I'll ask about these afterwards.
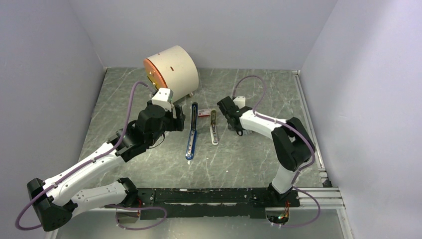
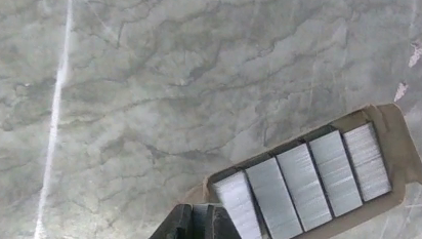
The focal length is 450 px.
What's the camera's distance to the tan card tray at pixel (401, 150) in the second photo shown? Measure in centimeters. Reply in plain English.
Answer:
I'd say 17.4 centimeters.
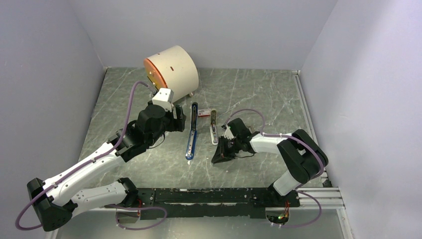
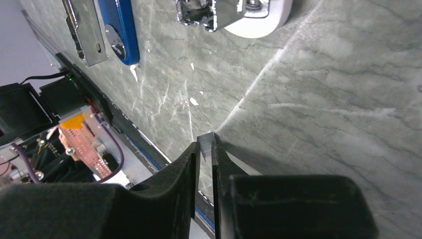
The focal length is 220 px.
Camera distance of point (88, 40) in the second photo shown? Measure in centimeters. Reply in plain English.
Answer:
That's 15.7 centimeters.
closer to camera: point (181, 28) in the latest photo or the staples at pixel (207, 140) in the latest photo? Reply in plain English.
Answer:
I'd say point (181, 28) in the latest photo.
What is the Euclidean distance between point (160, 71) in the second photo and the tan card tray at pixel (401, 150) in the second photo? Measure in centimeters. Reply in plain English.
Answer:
9.8 centimeters or so.
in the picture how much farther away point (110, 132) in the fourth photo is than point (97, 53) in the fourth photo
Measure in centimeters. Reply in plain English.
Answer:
I'd say 31.2 centimeters.
